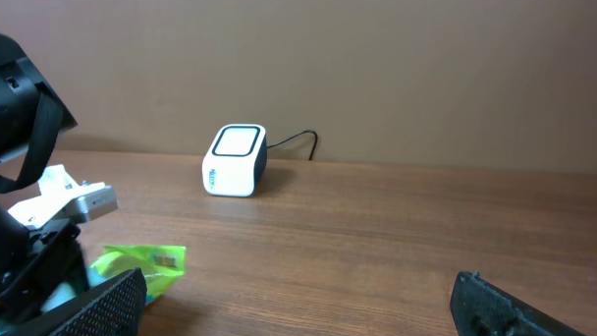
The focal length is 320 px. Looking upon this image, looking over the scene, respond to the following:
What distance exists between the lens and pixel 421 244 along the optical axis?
0.40 m

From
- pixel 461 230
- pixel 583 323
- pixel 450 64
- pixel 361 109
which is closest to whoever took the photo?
pixel 583 323

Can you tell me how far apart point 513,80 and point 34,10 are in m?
0.91

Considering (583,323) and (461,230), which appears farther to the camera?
(461,230)

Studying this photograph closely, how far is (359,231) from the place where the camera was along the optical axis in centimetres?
42.6

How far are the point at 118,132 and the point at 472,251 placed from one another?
0.74 m

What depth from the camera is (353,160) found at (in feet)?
2.07

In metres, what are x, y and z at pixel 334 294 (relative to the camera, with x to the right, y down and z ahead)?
(0.037, 0.131, 0.329)

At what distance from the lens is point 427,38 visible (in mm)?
511

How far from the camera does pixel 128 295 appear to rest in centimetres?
8.5

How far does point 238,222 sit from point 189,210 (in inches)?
3.64

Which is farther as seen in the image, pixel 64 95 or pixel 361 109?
pixel 64 95

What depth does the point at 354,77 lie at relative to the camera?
22.12 inches

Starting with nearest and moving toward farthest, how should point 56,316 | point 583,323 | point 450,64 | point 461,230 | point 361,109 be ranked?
point 56,316 < point 583,323 < point 461,230 < point 450,64 < point 361,109

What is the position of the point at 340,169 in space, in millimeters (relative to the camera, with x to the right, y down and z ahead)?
(78, 3, 599)

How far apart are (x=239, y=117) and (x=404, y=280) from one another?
1.457 feet

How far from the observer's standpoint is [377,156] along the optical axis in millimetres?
617

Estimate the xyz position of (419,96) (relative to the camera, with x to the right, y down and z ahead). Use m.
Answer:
(0.211, -0.124, 0.552)

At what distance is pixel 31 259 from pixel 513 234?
494 millimetres

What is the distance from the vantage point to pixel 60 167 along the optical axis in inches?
10.82

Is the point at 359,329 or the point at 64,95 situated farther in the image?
the point at 64,95

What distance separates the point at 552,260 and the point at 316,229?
0.28m

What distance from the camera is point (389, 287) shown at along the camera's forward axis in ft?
1.10
